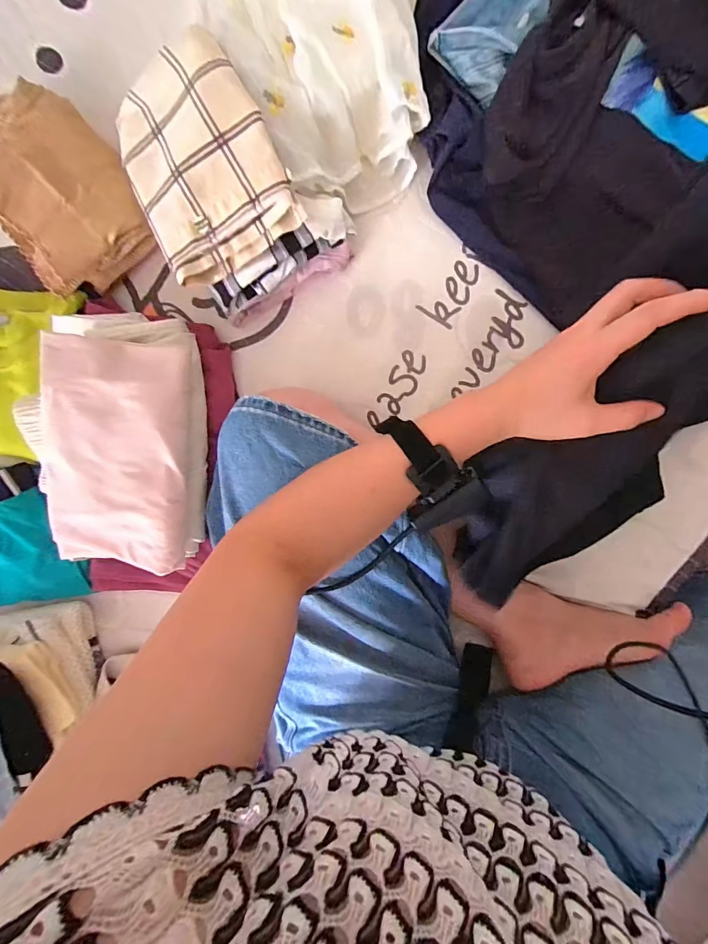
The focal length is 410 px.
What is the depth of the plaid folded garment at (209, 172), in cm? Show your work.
Edge pixels: (153, 58), (248, 265)
Real span: about 20.9 cm
Span in the image = sqrt((248 - 153)^2 + (265 - 58)^2) = 228 px
Distance = focal length * real span / span in the image = 410 * 20.9 / 228 = 37.6 cm
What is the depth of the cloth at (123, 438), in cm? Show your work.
Edge pixels: (156, 341), (156, 575)
Real span: about 23.2 cm
Span in the image = 575 - 341 = 234 px
Distance = focal length * real span / span in the image = 410 * 23.2 / 234 = 40.6 cm
